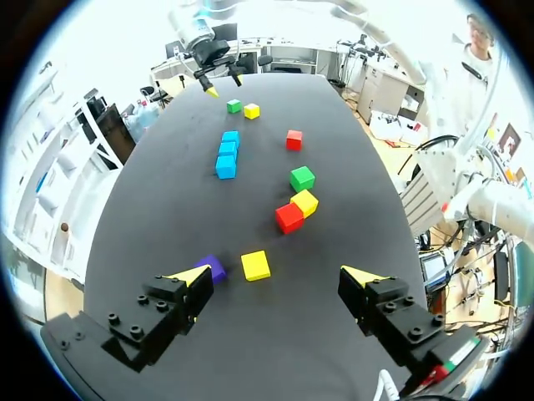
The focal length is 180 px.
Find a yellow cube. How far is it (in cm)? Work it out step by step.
Position in the image: (254, 262)
Opposite edges: (244, 268), (267, 263)
Apparent span = √((267 - 244)² + (268 - 263)²) = 24 px
True span ≈ 2.9 cm
Distance from the camera = focal length × true span / apparent span = 180 × 2.9 / 24 = 21.8 cm
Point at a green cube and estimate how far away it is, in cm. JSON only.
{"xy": [301, 179], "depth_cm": 28.1}
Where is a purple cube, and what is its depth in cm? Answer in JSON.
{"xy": [218, 271], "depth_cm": 20.3}
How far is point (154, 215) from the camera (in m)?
0.273
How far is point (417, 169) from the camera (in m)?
0.906
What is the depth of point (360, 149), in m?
0.372
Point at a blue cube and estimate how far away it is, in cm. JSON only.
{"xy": [225, 166], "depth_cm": 29.5}
